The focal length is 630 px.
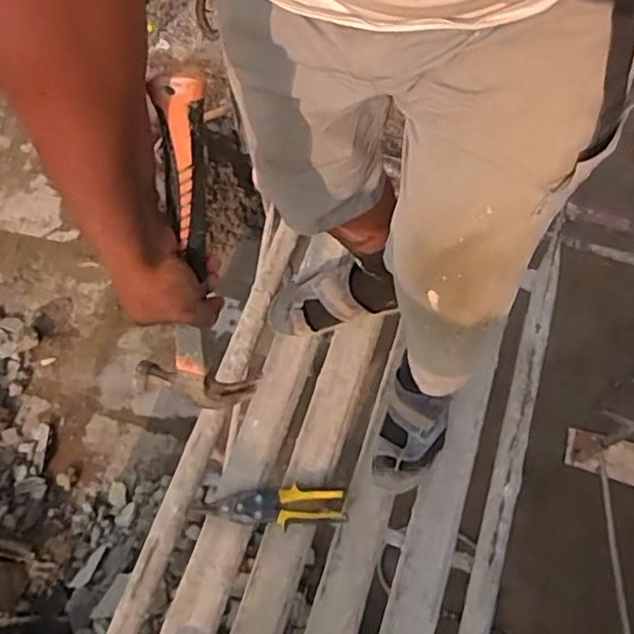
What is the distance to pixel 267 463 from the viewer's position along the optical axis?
1.030 metres

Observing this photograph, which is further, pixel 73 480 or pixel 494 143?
pixel 73 480

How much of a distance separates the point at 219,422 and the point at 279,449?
106 mm

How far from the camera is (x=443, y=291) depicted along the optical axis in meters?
0.540

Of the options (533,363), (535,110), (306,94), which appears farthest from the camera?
(533,363)

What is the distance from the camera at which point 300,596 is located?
96.3cm

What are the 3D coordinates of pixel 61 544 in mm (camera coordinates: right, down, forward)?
(-965, 855, 2583)

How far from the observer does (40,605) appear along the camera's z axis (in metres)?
2.480

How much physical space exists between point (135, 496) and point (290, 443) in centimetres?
183.0

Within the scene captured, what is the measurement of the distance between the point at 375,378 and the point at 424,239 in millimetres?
557

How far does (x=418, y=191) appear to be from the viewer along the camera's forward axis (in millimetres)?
528

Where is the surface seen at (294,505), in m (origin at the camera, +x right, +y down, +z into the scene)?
(-0.030, 0.279, 0.982)

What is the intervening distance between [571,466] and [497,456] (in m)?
1.811

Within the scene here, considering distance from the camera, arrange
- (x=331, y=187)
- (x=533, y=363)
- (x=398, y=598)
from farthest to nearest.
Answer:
(x=533, y=363), (x=398, y=598), (x=331, y=187)

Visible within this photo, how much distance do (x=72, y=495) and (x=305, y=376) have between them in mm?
1960

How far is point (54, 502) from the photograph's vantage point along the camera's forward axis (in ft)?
8.772

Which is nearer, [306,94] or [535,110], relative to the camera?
[535,110]

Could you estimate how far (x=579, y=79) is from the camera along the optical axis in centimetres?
40.8

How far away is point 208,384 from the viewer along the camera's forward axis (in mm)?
610

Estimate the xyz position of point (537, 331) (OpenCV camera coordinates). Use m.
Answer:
(0.375, 0.023, 1.049)

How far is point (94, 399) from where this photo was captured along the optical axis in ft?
9.266

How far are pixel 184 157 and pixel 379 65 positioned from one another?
0.153 metres

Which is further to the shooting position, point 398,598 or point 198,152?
point 398,598
